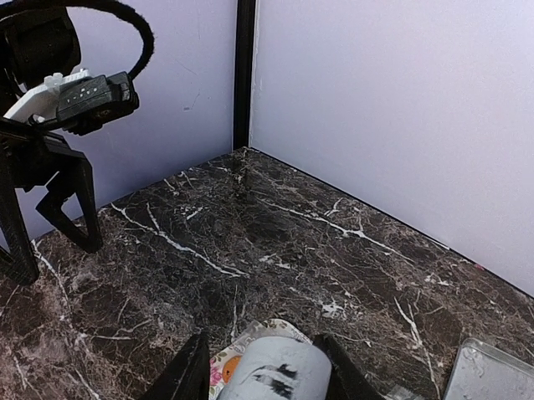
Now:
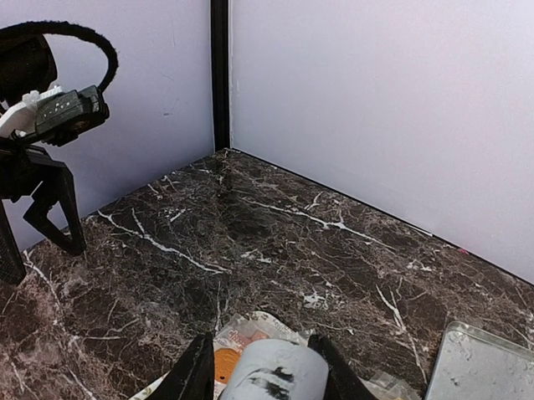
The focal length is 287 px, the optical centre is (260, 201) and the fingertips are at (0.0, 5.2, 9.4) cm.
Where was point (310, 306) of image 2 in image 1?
[329, 316]
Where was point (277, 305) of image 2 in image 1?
[295, 312]
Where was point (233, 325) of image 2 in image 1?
[251, 332]
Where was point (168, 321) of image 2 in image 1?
[182, 324]
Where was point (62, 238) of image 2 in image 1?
[77, 233]
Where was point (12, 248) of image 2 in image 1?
[26, 246]
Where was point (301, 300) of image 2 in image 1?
[320, 308]
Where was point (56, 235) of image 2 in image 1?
[70, 229]
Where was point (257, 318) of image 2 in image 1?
[275, 326]
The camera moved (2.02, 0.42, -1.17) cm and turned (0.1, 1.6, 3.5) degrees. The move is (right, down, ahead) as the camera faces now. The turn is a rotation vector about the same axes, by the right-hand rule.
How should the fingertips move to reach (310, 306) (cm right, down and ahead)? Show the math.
Match in image 1: (329, 316)
Lens distortion: too large to triangulate
Estimated depth ~ 33.6 cm
Right of the camera ~ 6.3 cm
Down from the camera ~ 13.0 cm
From the fingertips = (right, down, depth) - fingertips = (6.3, 13.0, 33.6) - (0.0, 5.2, 9.4) = (6.3, 7.8, 24.2) cm
If I closed now, would that point be between the fingertips? no
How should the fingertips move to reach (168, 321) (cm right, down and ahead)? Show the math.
Match in image 1: (182, 324)
Lens distortion: too large to triangulate
Estimated depth ~ 31.0 cm
Right of the camera ~ -10.9 cm
Down from the camera ~ 14.3 cm
From the fingertips = (right, down, depth) - fingertips = (-10.9, 14.3, 31.0) - (0.0, 5.2, 9.4) = (-10.9, 9.1, 21.6) cm
If I closed now, would that point be between the fingertips? no
